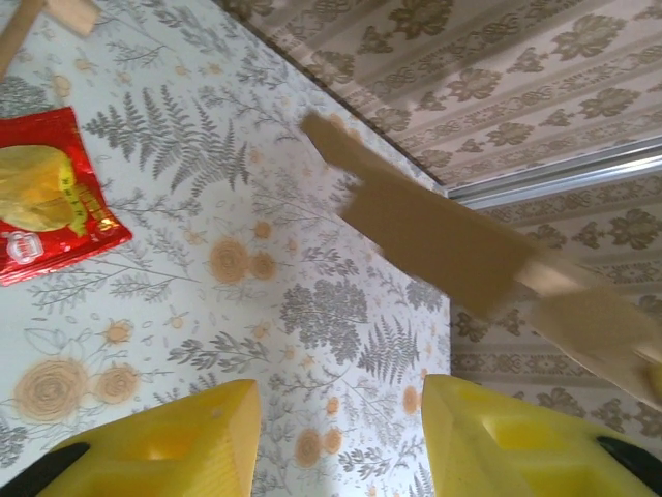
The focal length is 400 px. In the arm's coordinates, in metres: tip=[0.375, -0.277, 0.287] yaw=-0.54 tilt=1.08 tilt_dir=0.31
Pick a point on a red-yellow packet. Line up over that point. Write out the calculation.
Red-yellow packet: pixel (58, 223)
Where the gripper would land: (19, 377)
Error right in the picture ≈ 0.000 m
Error up in the picture ≈ 0.100 m
Picture right, in the arm's axes = (cos(yaw), sin(yaw)) = (cos(-0.54), sin(-0.54)) = (0.858, -0.514)
Picture up, in the arm's axes = (-sin(yaw), cos(yaw)) = (0.514, 0.858)
Move = error right × picture right + error up × picture up = 0.000 × (0.858, -0.514) + 0.100 × (0.514, 0.858) = (0.051, 0.086) m
New position = tip + move = (0.375, -0.277) + (0.051, 0.086) = (0.426, -0.191) m
Length of the move = √(0.051² + 0.086²) = 0.100 m
Already lined up (within 0.02 m)? 0.100 ≥ 0.02, so no
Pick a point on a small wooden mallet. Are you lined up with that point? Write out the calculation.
Small wooden mallet: pixel (84, 21)
Where the gripper would land: (19, 377)
Error right in the picture ≈ -0.011 m (measured parallel to the ground, though from here the point appears right of the landing spot)
Error up in the picture ≈ 0.257 m
Picture right, in the arm's axes = (cos(yaw), sin(yaw)) = (cos(-0.54), sin(-0.54)) = (0.858, -0.514)
Picture up, in the arm's axes = (-sin(yaw), cos(yaw)) = (0.514, 0.858)
Move = error right × picture right + error up × picture up = -0.011 × (0.858, -0.514) + 0.257 × (0.514, 0.858) = (0.123, 0.226) m
New position = tip + move = (0.375, -0.277) + (0.123, 0.226) = (0.498, -0.051) m
Length of the move = √(0.123² + 0.226²) = 0.257 m
Lined up (within 0.02 m)? 0.257 ≥ 0.02, so no
